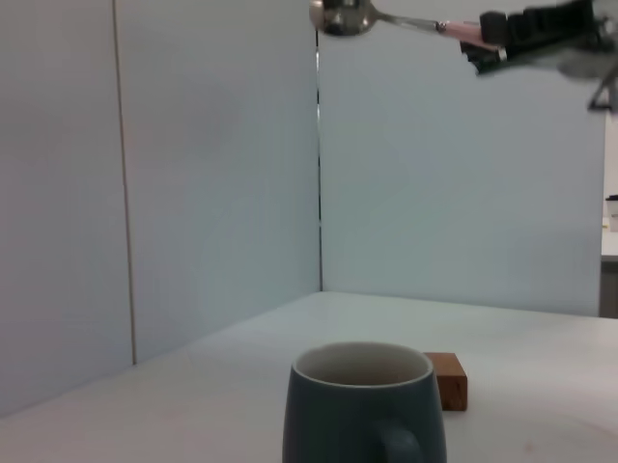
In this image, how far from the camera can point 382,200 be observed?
2.897 feet

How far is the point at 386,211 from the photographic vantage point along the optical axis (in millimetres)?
883

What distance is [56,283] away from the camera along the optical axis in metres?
0.54

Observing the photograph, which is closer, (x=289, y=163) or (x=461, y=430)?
(x=461, y=430)

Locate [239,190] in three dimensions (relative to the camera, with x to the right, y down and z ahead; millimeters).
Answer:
(-81, -56, 758)

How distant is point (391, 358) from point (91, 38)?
0.41m

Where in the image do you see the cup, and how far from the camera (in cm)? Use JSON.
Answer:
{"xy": [364, 406], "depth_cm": 29.3}

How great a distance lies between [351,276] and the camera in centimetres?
92.6

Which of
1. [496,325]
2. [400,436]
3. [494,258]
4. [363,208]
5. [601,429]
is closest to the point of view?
[400,436]

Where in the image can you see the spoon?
[396, 19]

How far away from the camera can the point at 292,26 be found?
33.22 inches

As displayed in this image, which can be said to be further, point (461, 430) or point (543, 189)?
point (543, 189)

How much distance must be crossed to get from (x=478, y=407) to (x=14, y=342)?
393mm

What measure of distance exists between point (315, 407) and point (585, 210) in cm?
58.5

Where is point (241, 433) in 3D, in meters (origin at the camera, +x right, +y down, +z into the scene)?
(-0.046, 0.153, 0.453)

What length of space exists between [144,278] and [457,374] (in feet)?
1.10

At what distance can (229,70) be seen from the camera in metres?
0.73

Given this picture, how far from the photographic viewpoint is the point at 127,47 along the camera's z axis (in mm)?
591

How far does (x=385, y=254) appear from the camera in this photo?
894 mm
